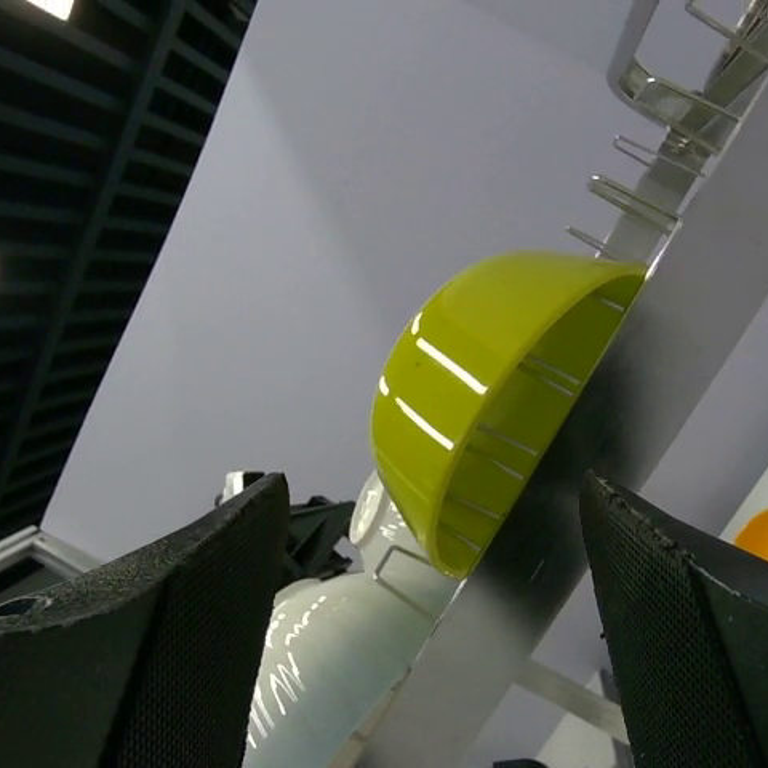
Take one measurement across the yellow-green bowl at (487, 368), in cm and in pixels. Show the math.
Real span ~ 9.0 cm
Edge pixels: (402, 511), (557, 253)
Span in pixels = sqrt((557 - 402)**2 + (511 - 253)**2) = 301 px
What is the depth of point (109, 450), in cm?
103.2
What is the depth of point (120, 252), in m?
2.91
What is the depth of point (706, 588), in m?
0.08
